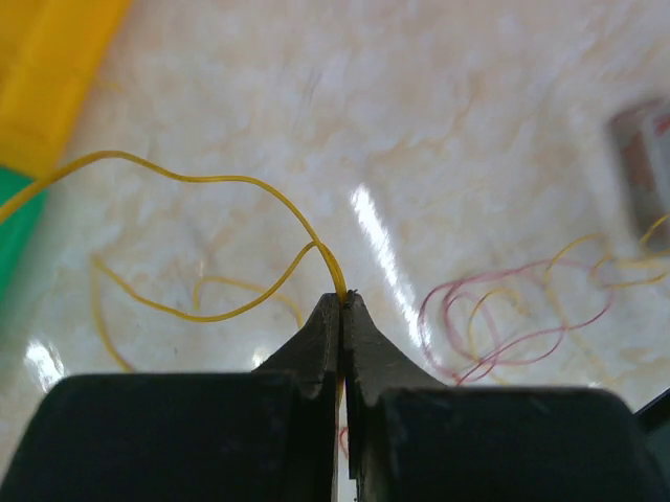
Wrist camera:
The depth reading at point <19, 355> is 0.21 meters.
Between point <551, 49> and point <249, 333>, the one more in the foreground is point <249, 333>.
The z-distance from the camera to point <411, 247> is 0.26 meters.
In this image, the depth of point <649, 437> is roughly 0.32 meters.
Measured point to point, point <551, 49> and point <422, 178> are 0.14 meters apart.
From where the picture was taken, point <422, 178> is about 0.26 meters away.
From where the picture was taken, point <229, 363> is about 0.23 meters away.
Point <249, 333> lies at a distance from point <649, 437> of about 0.32 meters.
